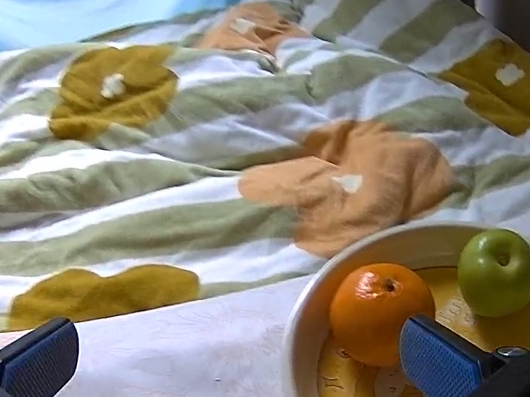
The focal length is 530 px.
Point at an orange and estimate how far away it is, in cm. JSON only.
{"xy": [378, 297], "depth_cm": 27.6}
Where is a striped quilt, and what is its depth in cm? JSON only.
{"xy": [209, 154], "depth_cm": 77.9}
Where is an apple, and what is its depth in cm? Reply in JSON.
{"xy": [499, 275], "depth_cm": 27.7}
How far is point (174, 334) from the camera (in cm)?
35.1
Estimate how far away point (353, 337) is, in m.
0.279
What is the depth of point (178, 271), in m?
0.622
